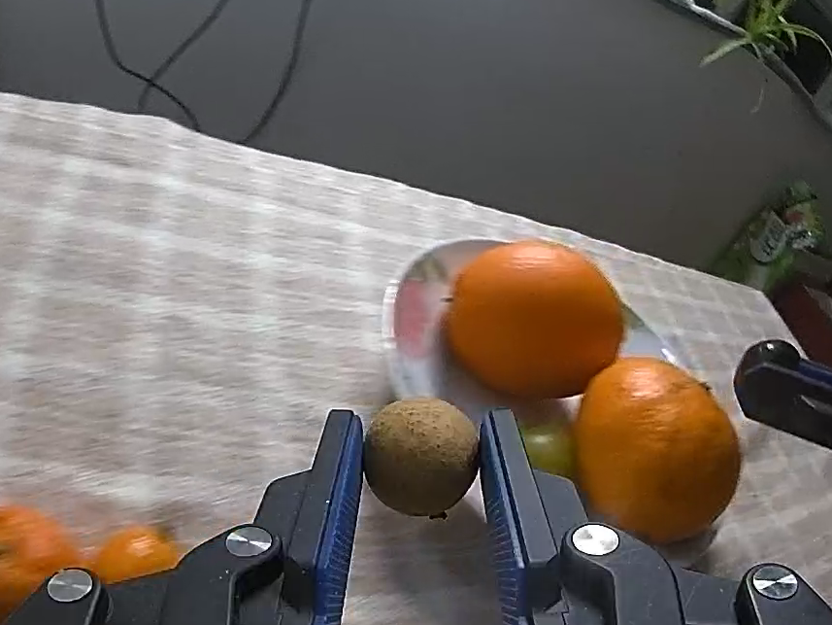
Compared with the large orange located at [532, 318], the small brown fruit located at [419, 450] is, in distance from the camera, closer.
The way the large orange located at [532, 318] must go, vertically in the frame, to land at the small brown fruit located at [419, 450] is down.
